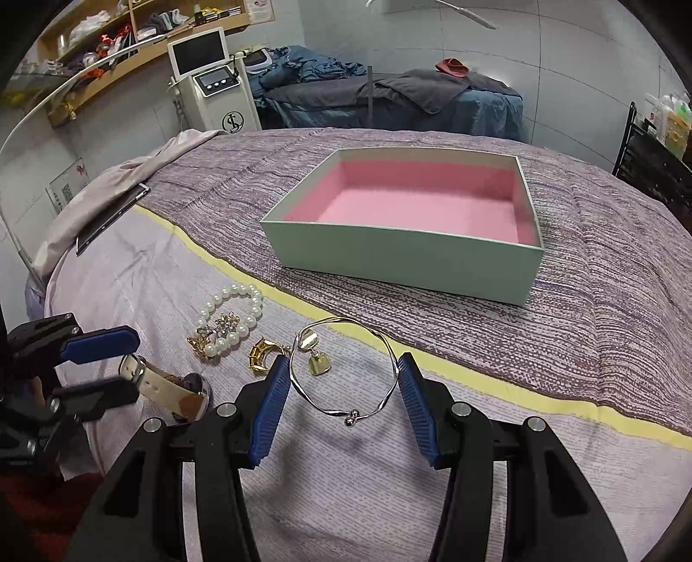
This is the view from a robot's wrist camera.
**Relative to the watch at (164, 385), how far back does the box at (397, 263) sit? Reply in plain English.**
47 mm.

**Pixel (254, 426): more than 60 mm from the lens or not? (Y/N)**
Y

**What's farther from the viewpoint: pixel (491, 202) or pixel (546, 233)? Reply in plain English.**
That's pixel (491, 202).

